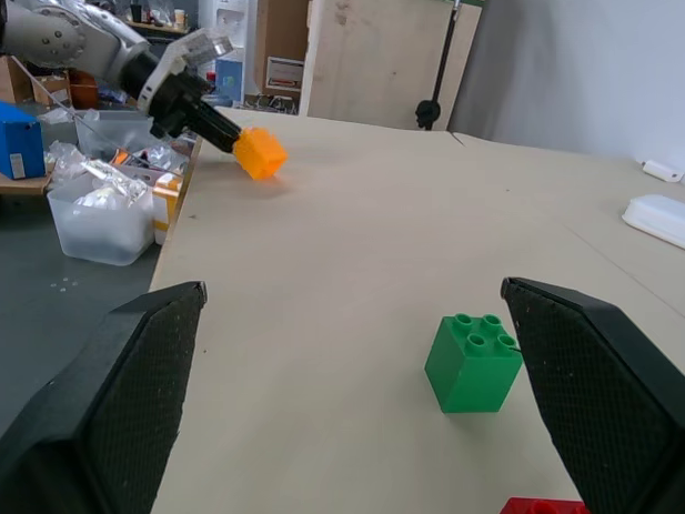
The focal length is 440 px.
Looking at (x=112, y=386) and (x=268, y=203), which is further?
(x=268, y=203)

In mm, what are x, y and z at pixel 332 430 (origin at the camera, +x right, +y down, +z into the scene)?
(-5, 79, 200)

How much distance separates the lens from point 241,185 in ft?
1.408

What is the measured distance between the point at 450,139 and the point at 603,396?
72.9 cm

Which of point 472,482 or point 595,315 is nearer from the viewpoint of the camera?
point 595,315

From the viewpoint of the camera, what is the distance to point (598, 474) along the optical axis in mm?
69

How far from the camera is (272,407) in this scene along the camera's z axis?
0.674 feet

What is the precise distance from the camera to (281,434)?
19.3 centimetres

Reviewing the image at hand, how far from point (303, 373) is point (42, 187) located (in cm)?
130.4

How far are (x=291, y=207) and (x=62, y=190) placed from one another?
0.999 m

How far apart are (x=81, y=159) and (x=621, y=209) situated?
1.328m

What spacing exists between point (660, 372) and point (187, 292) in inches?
3.40

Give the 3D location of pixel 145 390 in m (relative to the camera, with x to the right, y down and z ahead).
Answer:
(-0.031, 0.021, 0.069)

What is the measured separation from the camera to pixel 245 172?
460 millimetres

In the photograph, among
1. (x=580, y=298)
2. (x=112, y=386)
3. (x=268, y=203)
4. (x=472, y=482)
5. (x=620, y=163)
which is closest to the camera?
(x=112, y=386)

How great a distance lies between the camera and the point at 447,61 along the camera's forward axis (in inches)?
45.27

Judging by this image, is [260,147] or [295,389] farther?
[260,147]

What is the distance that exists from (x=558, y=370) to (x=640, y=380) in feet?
0.062

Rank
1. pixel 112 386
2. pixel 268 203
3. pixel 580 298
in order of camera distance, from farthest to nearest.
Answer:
pixel 268 203, pixel 580 298, pixel 112 386

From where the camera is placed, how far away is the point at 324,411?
0.209 m

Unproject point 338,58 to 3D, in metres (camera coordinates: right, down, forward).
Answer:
(-0.011, -0.499, 1.094)

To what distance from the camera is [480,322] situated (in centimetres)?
22.8

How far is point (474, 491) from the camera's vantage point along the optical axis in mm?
184
